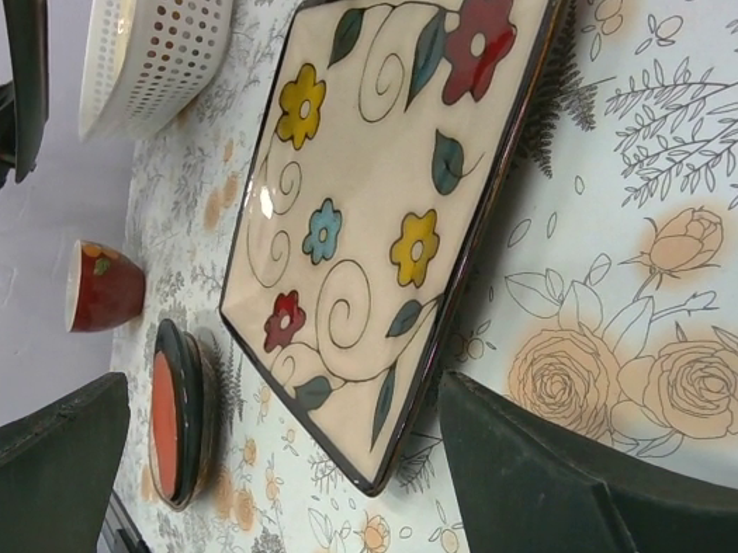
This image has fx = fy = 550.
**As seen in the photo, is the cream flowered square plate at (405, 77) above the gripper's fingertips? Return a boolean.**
true

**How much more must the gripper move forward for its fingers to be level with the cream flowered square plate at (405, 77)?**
0.160 meters

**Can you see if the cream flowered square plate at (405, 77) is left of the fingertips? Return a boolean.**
false

